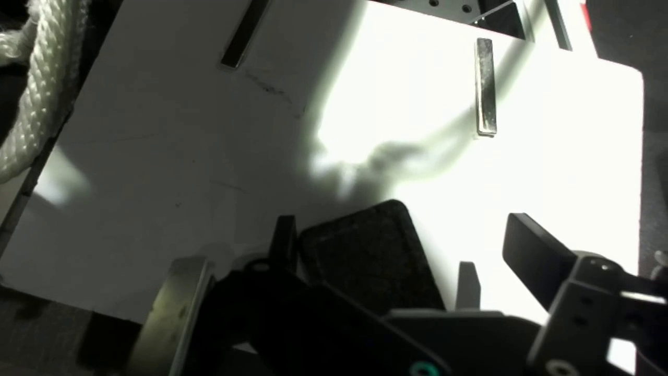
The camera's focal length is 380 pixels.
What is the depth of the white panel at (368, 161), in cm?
19.5
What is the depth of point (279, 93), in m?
0.20
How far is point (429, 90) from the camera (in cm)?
21.1
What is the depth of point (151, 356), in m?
0.08
